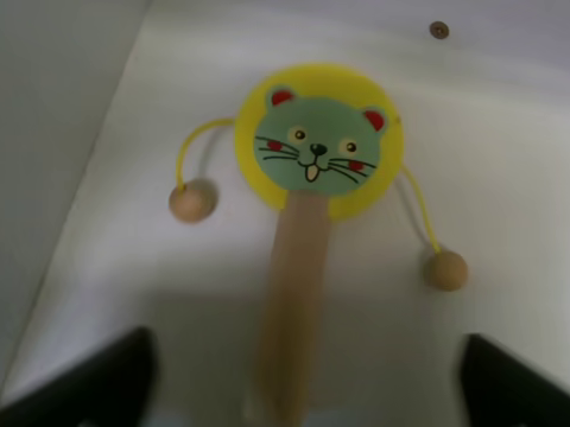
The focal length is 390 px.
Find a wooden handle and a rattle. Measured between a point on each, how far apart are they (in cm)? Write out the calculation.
Wooden handle: pixel (299, 250), depth ≈ 11.1 cm
Rattle: pixel (317, 123), depth ≈ 12.4 cm
Gap across the image ≈ 4.0 cm
Depth gap = 12.4 - 11.1 = 1.3 cm
Distance = √(gap across the image² + depth gap²) = √(4.0² + 1.3²) = 4.2 cm
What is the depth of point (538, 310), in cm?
12.5
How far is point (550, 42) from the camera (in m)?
0.159
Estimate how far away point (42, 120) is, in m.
0.095
